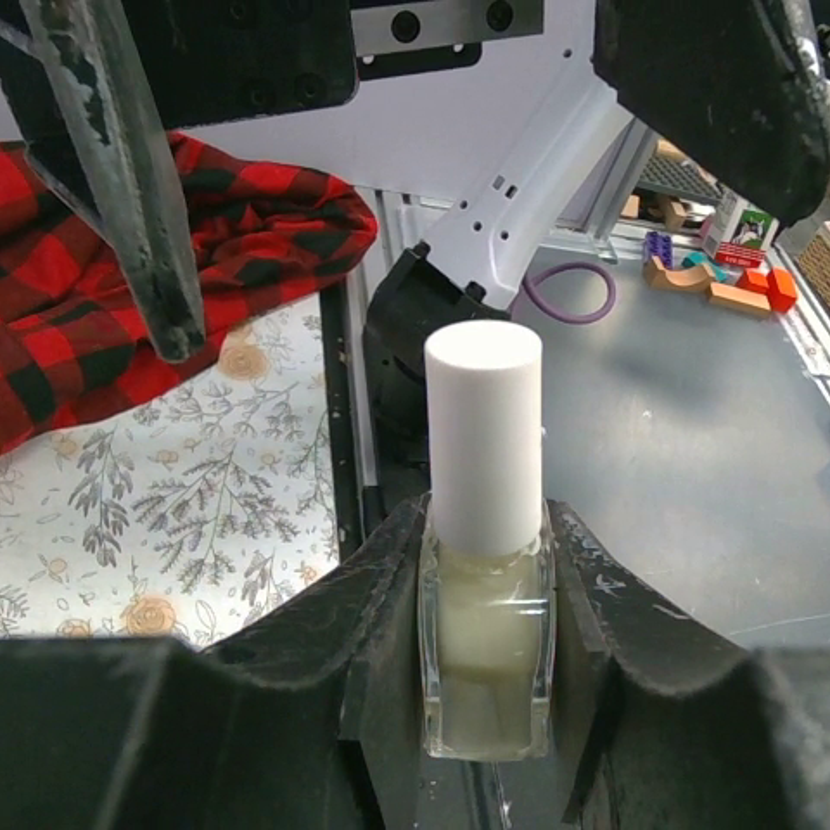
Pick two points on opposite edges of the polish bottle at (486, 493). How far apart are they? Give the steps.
Real size ≈ 6.7 cm
Endpoints: (486, 320), (486, 761)
Apparent size = 761 − 320 = 441 px
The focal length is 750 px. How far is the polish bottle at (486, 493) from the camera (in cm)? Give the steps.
Distance = focal length × real size / apparent size = 750 × 6.7 / 441 = 11.4 cm
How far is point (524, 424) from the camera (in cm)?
10.0
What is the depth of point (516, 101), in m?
0.745
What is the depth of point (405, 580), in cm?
10.4
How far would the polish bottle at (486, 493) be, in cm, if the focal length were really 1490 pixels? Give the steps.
Distance = focal length × real size / apparent size = 1490 × 6.7 / 441 = 22.6 cm
